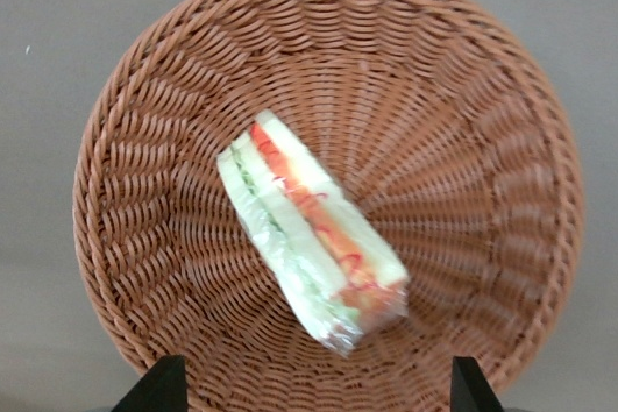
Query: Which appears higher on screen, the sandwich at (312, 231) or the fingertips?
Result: the sandwich at (312, 231)
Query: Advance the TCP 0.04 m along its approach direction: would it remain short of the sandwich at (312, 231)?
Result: yes
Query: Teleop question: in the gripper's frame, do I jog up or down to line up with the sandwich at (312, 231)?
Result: up
